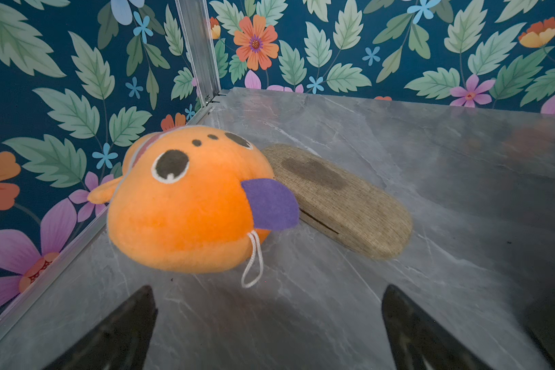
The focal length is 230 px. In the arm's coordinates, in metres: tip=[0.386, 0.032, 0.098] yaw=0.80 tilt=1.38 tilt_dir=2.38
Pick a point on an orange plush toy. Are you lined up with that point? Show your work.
Orange plush toy: at (183, 205)
Going straight down, the gripper lands at: (277, 363)
Offset right in the image ≈ -0.052 m
Offset up in the image ≈ 0.046 m
Image right, in the arm's axes = (cos(yaw), sin(yaw)) = (cos(0.80), sin(0.80)) = (0.697, 0.717)
Image up, in the arm's axes = (-sin(yaw), cos(yaw)) = (-0.717, 0.697)
Move = offset right × image right + offset up × image up = -0.052 × (0.697, 0.717) + 0.046 × (-0.717, 0.697) = (-0.069, -0.005) m
Target = tip + move = (0.386, 0.032) + (-0.069, -0.005) = (0.317, 0.027) m
Distance to move = √((-0.069)² + (-0.005)²) = 0.069 m
Lined up (within 0.02 m)? 0.069 ≥ 0.02, so no
